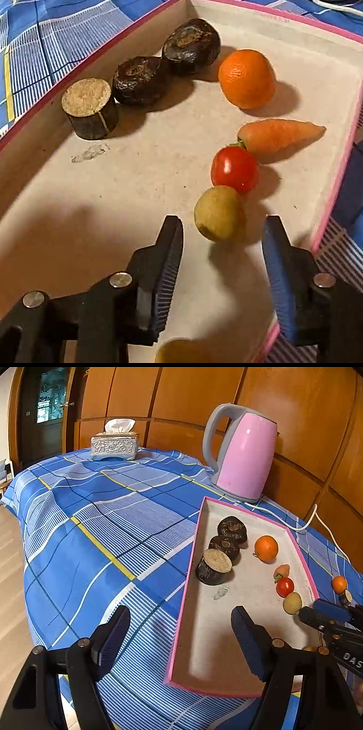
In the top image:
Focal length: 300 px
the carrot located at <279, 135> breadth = 1.9 cm
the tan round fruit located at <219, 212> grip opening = 2.3 cm
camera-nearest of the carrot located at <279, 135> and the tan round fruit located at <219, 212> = the tan round fruit
